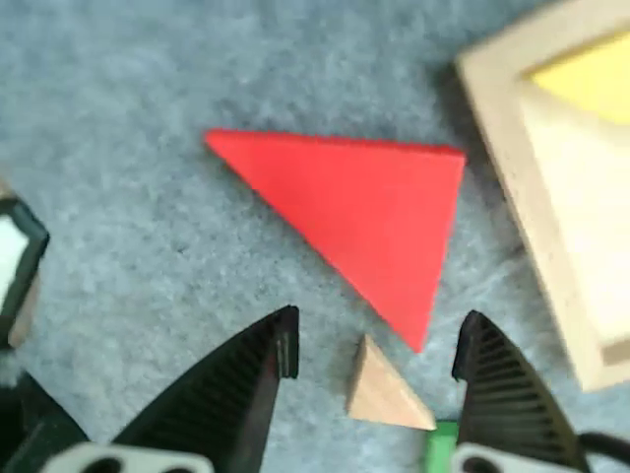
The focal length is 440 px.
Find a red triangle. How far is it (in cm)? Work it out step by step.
Pixel: (364, 211)
Edges: (311, 244), (411, 143)
Size in the image = √((411 − 311)² + (244 − 143)²) = 142 px
Real size ≈ 3.8 cm
Distance from the camera = focal length × real size / size in the image = 440 × 3.8 / 142 = 11.8 cm
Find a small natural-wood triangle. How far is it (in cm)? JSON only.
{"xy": [386, 395], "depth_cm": 15.6}
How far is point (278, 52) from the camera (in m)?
0.111
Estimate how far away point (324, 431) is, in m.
0.179
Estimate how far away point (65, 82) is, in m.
0.116
